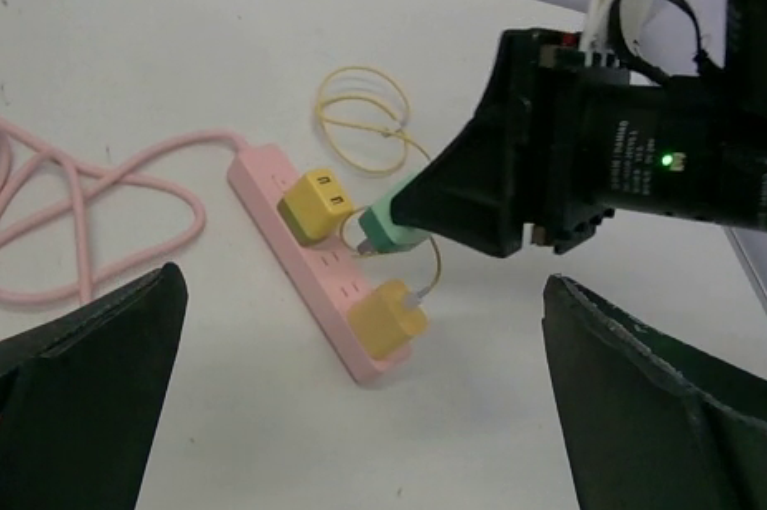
Seen from the wrist camera, if the arm fetches the pink power strip and brings it back to the gripper's starting point, is the trip back a move to the left?
No.
Reading the camera's view from left to right, is the gripper reached before the pink power strip?
No.
